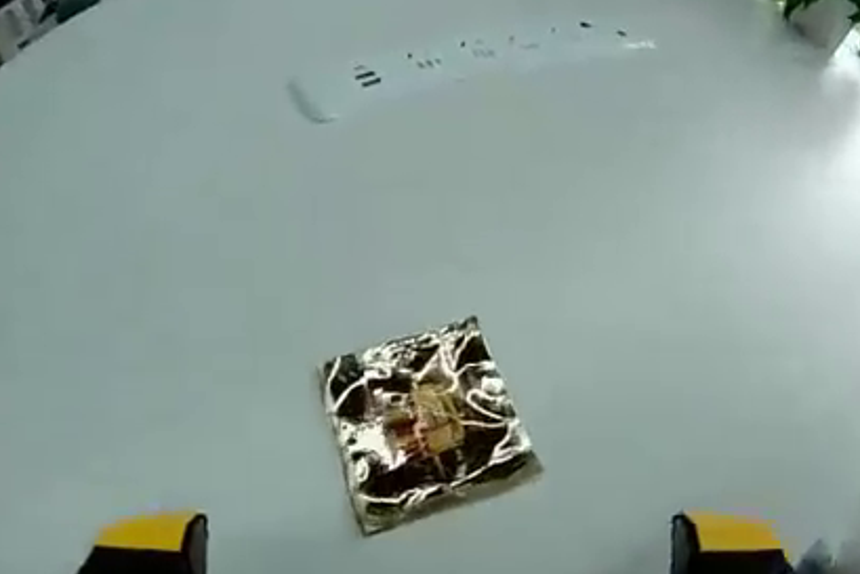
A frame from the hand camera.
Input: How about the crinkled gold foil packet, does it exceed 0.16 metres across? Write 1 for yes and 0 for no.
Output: 0
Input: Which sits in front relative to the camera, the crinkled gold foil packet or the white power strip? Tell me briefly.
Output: The crinkled gold foil packet, by the look of it.
